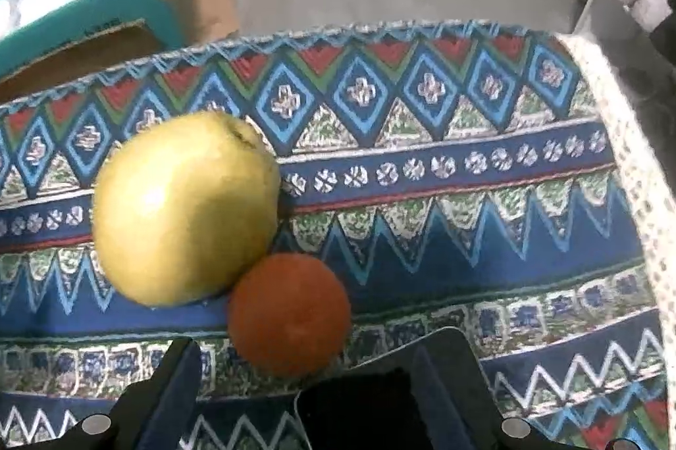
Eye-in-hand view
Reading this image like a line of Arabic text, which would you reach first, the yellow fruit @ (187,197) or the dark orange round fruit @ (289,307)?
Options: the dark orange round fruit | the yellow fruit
the dark orange round fruit
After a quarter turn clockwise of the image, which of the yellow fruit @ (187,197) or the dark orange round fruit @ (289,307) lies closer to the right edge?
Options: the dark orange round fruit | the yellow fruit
the yellow fruit
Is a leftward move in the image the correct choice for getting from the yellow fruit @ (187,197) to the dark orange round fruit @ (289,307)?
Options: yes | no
no
